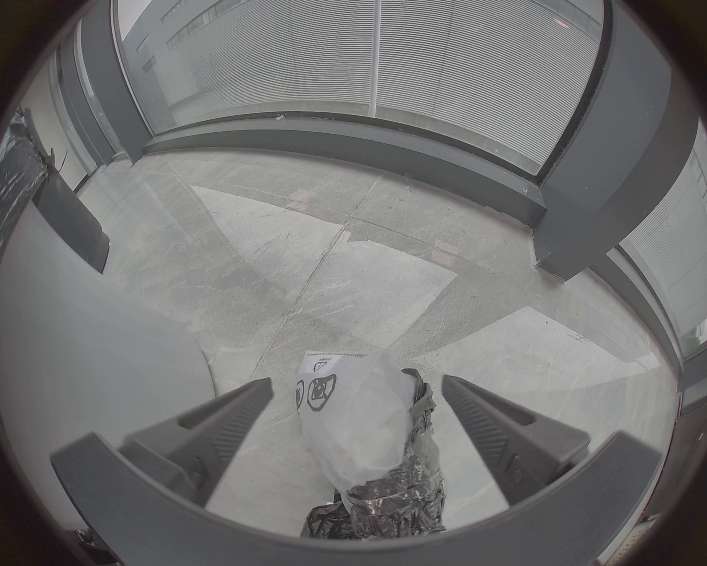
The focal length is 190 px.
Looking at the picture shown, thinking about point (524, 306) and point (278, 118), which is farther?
point (278, 118)

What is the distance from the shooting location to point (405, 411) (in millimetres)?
81

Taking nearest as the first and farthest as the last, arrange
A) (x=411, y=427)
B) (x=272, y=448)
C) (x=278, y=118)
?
(x=411, y=427) < (x=272, y=448) < (x=278, y=118)

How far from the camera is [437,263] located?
0.195 meters

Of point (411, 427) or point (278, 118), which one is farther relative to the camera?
point (278, 118)

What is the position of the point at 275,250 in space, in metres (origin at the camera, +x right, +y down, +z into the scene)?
(-0.088, -0.038, 0.208)

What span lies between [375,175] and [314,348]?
0.809 ft

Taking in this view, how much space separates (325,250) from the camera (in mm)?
206

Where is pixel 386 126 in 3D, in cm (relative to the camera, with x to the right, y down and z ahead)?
(5.4, -25.6, 25.4)

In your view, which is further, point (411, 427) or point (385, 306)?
point (385, 306)

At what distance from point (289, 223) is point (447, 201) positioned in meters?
0.212

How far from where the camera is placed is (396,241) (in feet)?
0.683

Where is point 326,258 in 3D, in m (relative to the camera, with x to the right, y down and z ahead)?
(-0.028, -0.028, 0.201)

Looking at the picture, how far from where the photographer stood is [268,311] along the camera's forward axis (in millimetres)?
177

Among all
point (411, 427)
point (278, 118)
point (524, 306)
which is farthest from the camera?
point (278, 118)

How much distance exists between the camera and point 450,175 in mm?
234

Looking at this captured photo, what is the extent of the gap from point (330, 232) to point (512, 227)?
0.254m

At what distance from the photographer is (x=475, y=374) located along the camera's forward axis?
14.7 cm

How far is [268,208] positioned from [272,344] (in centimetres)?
17.9

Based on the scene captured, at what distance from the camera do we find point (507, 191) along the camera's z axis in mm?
207

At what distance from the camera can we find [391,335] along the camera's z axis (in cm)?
16.6

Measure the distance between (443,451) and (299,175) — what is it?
0.378 meters

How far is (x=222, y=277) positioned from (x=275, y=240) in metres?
0.077
